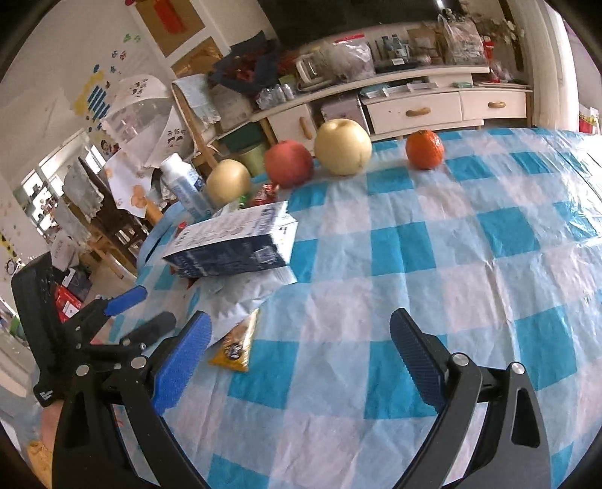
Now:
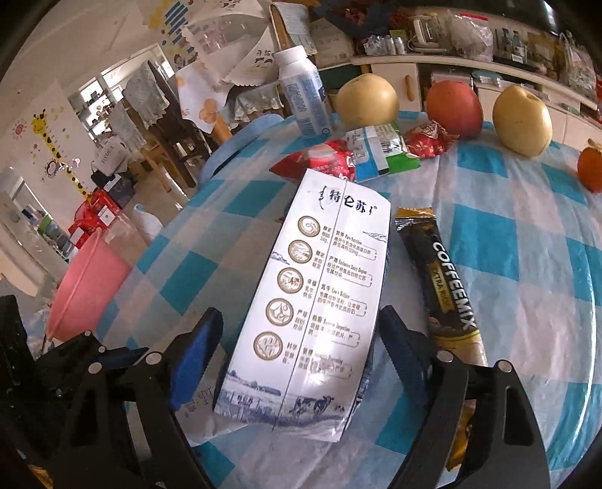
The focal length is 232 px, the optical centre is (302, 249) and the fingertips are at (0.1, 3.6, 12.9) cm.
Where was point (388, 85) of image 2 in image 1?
[239, 163]
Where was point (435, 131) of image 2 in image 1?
[263, 194]
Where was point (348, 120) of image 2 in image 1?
[216, 201]
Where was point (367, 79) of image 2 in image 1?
[220, 167]
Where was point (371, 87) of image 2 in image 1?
[223, 172]
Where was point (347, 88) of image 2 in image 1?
[209, 177]
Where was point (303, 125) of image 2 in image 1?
[192, 212]
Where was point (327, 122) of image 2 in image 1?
[207, 205]
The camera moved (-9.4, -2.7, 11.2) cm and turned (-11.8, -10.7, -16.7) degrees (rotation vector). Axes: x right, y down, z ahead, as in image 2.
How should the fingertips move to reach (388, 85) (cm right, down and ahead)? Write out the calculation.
Same point in image 1: (239, 163)
Lens distortion: too large to triangulate
Estimated depth ~ 21.0 cm
Right of the camera ~ 10.1 cm
Down from the camera ~ -19.3 cm
From the fingertips = (right, down, depth) - fingertips = (10.1, -19.3, 21.0) - (0.1, 3.6, 12.9) = (10.0, -22.9, 8.1) cm
Would closing now pinch that exact spot? no
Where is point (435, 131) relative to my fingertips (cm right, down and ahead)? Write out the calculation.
Same point in image 1: (263, 194)
Lens distortion: too large to triangulate
Estimated depth ~ 17.6 cm
Right of the camera ~ 12.9 cm
Down from the camera ~ -11.4 cm
From the fingertips = (right, down, depth) - fingertips = (12.9, -11.4, 17.6) - (0.1, 3.6, 12.9) = (12.8, -15.0, 4.7) cm
Would closing now pinch that exact spot? no
